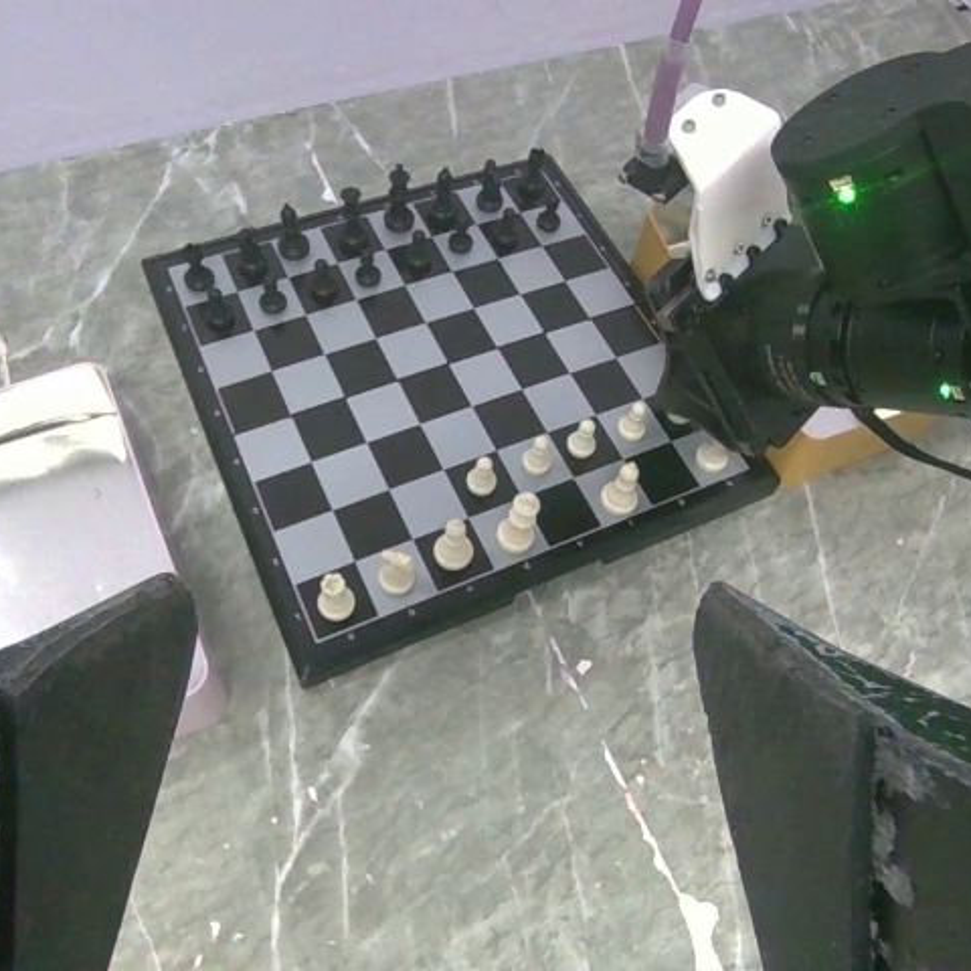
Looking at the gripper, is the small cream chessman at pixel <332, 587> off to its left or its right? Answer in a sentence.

For alignment with the small cream chessman at pixel <332, 587>, the direction of travel is left.

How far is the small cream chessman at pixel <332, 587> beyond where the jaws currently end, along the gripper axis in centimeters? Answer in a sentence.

The approach-axis offset between the TCP and the small cream chessman at pixel <332, 587> is 14.3 centimetres.

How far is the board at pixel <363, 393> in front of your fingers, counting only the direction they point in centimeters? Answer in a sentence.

The fingertips would draw even with the board at pixel <363, 393> after a forward move of 27.2 centimetres.

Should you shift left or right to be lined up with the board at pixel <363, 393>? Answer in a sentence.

To reach the board at pixel <363, 393>, the hand has to go left.

